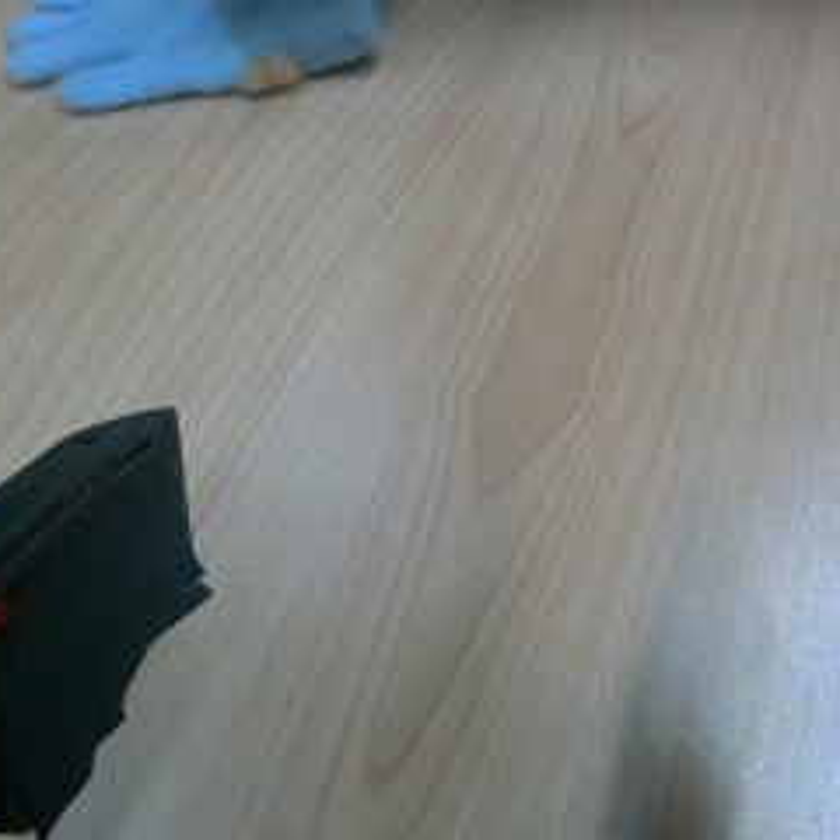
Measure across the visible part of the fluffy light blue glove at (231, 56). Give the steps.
Real size ≈ 11.9 cm
Opposite edges: (8, 56), (362, 56)
Size in pixels = 362 - 8 = 354 px
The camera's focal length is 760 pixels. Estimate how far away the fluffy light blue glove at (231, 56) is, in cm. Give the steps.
Distance = focal length · real size / size in pixels = 760 · 11.9 / 354 = 25.5 cm
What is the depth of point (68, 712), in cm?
6.8
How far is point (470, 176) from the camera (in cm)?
21.3
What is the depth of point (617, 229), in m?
0.200
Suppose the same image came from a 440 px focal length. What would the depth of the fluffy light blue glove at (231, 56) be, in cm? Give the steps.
Distance = focal length · real size / size in pixels = 440 · 11.9 / 354 = 14.8 cm
